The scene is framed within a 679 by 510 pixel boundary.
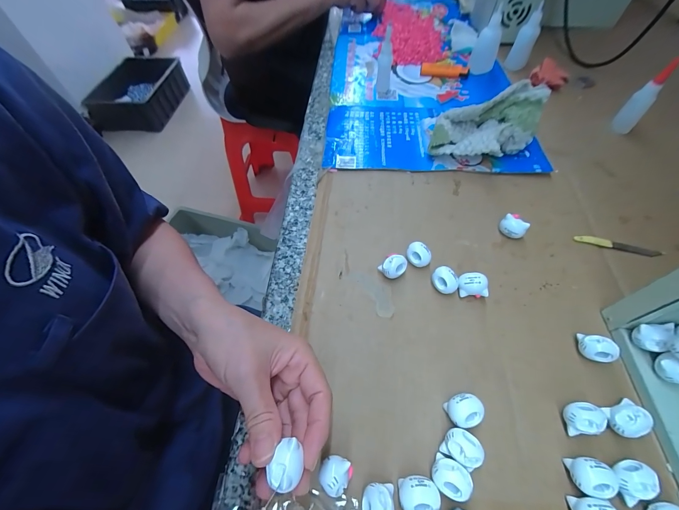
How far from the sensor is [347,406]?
9.40 inches

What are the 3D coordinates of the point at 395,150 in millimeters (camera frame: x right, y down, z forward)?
(77, -144, 403)

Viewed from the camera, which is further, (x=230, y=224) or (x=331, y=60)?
(x=230, y=224)

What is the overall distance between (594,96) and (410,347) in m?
0.518

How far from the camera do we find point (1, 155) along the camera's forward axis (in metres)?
0.157

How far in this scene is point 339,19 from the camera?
640mm

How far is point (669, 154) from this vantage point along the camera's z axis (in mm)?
396

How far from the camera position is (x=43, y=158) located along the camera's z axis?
17.6 centimetres

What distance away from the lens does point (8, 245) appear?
0.154m

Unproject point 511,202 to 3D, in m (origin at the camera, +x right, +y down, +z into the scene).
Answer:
(0.203, -0.062, 0.346)

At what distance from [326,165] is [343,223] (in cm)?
9.8

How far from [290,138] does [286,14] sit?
312 mm

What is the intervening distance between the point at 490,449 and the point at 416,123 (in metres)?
0.400

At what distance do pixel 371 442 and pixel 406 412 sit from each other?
3.5 cm

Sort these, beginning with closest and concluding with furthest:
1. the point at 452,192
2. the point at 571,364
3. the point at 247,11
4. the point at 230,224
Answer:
1. the point at 571,364
2. the point at 452,192
3. the point at 247,11
4. the point at 230,224

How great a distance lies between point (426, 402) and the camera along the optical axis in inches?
9.22

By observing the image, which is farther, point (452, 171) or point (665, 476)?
point (452, 171)

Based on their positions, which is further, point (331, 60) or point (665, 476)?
point (331, 60)

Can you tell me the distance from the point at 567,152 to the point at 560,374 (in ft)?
1.024

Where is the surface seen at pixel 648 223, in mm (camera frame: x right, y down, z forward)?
(346, -35, 328)

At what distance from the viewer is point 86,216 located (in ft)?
0.689

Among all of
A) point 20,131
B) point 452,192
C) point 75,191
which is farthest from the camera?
point 452,192

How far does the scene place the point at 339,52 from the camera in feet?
1.870
